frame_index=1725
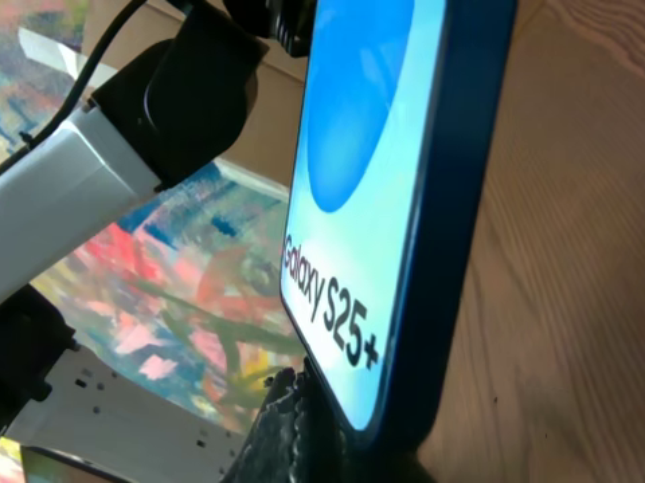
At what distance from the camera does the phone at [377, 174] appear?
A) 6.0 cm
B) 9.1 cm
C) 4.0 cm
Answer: A)
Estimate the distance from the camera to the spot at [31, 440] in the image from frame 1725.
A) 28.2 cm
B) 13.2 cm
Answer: A)
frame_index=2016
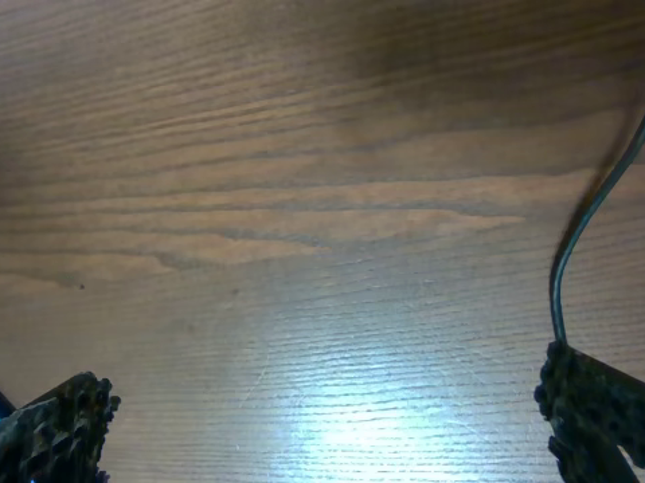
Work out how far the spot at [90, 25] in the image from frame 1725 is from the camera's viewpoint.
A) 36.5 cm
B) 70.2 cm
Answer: B)
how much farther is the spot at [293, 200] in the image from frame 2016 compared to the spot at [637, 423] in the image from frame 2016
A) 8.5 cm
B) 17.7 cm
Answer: B)
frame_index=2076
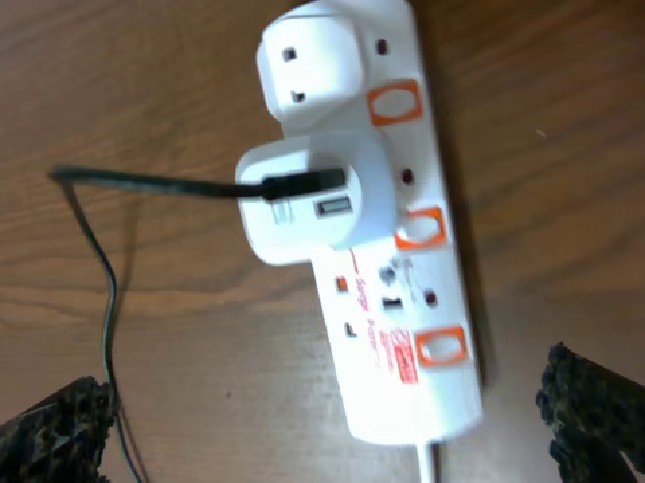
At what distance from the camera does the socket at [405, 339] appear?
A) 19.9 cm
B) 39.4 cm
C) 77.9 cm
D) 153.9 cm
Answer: A)
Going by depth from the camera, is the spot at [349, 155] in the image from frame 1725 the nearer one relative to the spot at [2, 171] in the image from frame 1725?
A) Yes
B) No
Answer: A)
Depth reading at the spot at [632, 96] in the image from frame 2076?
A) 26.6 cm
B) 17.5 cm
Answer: B)
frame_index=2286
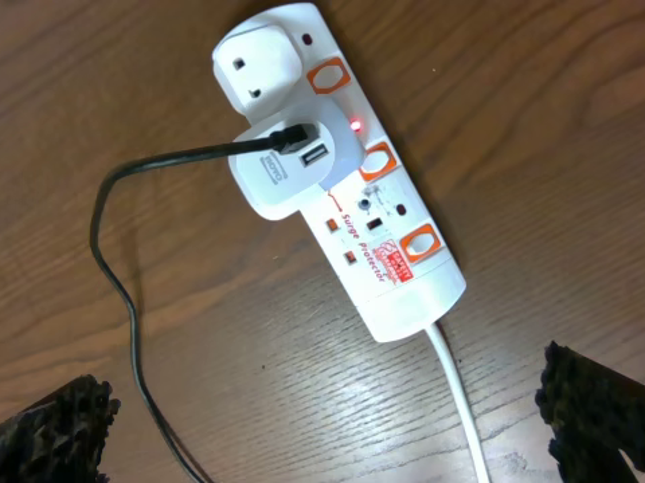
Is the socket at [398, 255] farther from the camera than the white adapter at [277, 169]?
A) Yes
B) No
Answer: A)
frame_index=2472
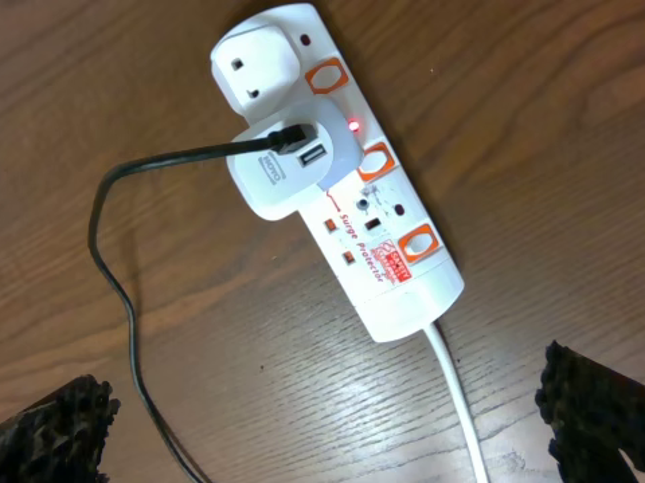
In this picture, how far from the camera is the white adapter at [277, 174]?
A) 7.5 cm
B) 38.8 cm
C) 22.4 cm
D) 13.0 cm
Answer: C)
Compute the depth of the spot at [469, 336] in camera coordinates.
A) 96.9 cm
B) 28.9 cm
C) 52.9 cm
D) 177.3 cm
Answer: B)
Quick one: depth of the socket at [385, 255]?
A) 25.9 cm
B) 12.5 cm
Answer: A)
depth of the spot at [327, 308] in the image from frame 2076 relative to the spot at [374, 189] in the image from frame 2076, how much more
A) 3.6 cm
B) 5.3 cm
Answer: B)
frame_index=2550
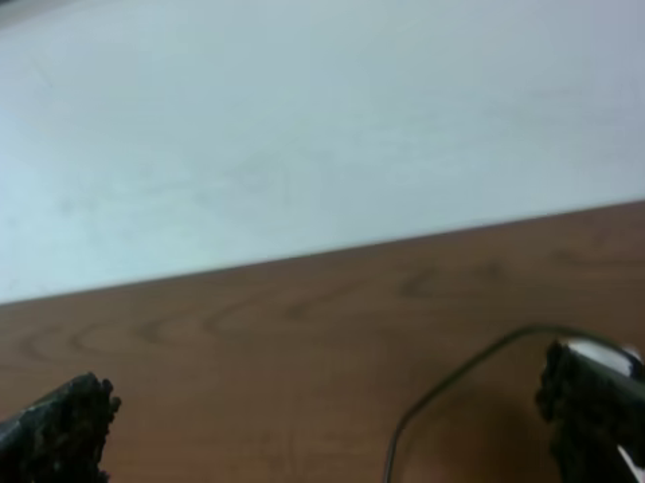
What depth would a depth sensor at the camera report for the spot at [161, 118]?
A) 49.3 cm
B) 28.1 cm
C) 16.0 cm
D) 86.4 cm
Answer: A)
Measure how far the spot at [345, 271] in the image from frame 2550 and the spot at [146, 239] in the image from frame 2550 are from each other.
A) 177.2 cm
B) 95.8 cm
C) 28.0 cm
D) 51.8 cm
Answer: C)
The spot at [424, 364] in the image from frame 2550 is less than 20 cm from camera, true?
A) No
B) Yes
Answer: A)
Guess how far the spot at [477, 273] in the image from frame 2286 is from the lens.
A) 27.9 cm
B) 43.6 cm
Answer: A)
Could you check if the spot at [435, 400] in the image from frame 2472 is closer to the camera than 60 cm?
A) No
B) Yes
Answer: B)
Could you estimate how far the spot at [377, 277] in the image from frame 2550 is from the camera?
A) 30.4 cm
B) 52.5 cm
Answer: B)
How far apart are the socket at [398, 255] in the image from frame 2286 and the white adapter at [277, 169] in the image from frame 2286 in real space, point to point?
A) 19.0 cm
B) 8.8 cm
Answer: B)
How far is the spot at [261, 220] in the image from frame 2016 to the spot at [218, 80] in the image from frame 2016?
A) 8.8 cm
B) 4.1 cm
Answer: A)
